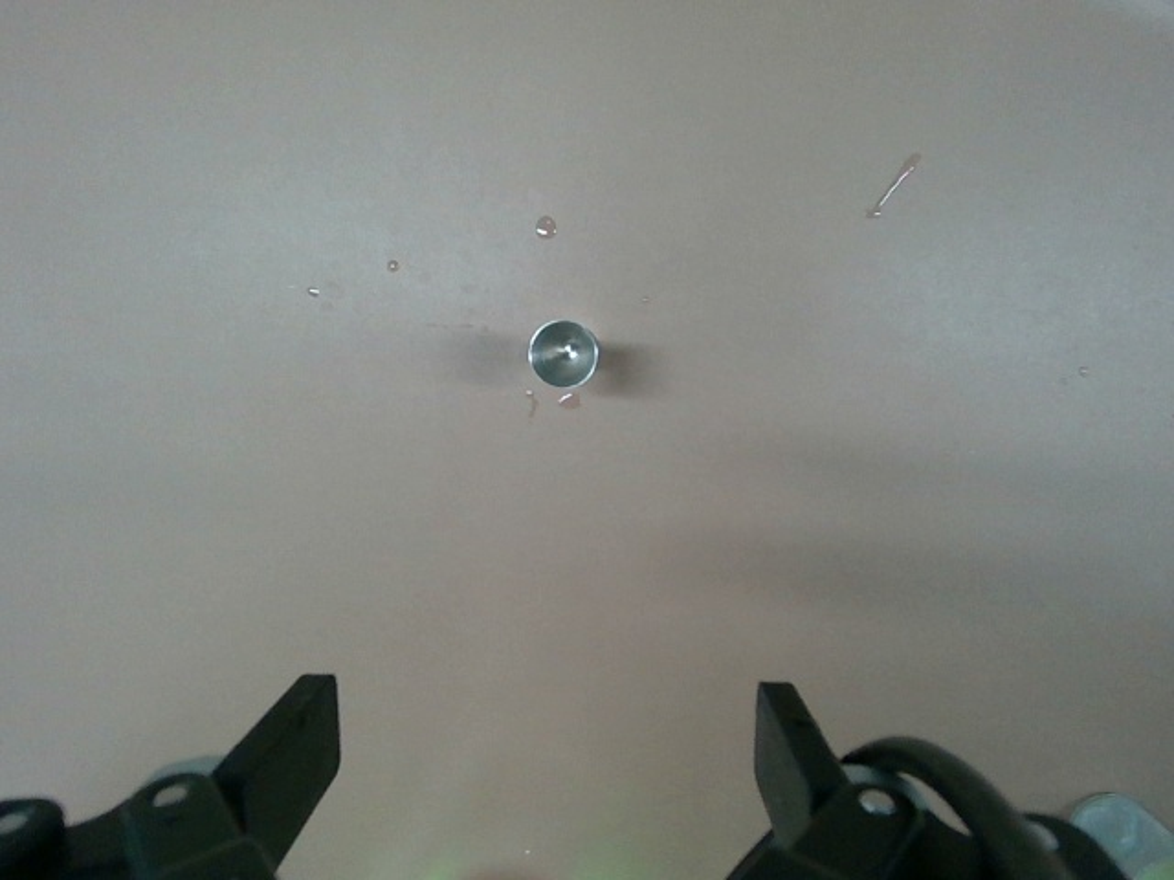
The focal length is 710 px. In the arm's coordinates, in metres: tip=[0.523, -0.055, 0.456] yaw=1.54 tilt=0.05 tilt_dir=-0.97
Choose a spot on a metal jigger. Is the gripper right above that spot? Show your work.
Metal jigger: at (569, 365)
Spot straight below the gripper: (603, 456)
Offset right in the image ≈ -0.022 m
Offset up in the image ≈ 0.079 m
Image right, in the arm's axes = (cos(yaw), sin(yaw)) = (cos(1.54), sin(1.54)) = (0.031, 1.000)
Image up, in the arm's axes = (-sin(yaw), cos(yaw)) = (-1.000, 0.031)
Move = offset right * image right + offset up * image up = -0.022 * (0.031, 1.000) + 0.079 * (-1.000, 0.031) = (-0.080, -0.020) m
Target = tip + move = (0.523, -0.055) + (-0.080, -0.020) = (0.443, -0.075) m
Length of the move = sqrt((-0.080)^2 + (-0.020)^2) = 0.082 m
Lined up (within 0.02 m)? 0.082 >= 0.02, so no
